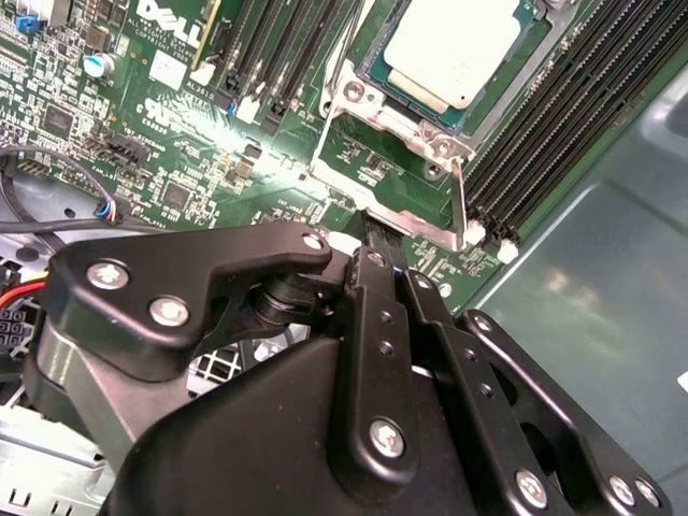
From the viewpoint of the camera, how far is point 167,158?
0.197 m

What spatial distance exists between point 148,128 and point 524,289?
0.191 m

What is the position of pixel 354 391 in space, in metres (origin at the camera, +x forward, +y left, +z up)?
(0.070, -0.002, -0.022)

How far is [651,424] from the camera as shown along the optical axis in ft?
0.418

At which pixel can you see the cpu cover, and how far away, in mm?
(414, 109), 181 mm

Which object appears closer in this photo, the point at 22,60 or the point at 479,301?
the point at 22,60

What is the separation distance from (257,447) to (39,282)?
0.174 meters

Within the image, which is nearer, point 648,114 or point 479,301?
point 648,114

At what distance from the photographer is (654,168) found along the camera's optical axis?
16.8cm

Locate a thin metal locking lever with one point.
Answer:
(459,194)

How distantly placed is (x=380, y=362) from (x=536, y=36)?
0.517ft

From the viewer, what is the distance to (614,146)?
0.192 m

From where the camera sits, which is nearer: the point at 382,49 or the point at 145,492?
the point at 145,492

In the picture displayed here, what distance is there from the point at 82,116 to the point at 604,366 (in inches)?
9.27

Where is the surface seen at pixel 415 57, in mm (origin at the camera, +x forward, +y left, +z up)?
(167, -29, 78)

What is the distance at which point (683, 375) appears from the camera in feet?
0.413

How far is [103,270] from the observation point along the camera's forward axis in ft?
0.231

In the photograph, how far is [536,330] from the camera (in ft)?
0.614

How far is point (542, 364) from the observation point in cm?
17.6
